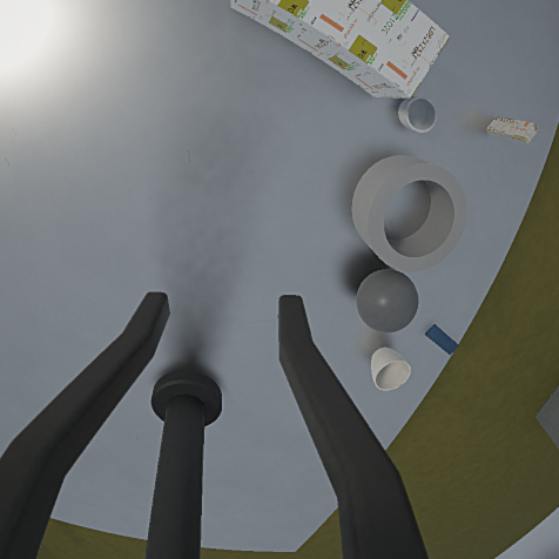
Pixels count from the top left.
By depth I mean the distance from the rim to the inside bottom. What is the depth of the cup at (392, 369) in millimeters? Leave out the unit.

34

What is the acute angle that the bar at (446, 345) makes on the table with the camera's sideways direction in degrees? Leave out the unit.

39

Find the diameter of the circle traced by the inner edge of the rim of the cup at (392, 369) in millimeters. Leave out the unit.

45

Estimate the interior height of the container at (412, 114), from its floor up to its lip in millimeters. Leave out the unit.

15

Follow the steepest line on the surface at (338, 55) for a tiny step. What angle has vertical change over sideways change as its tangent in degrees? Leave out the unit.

90

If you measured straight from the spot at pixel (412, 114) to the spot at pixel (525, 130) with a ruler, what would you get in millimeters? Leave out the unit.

115

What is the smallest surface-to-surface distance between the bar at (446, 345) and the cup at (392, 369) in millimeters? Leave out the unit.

43

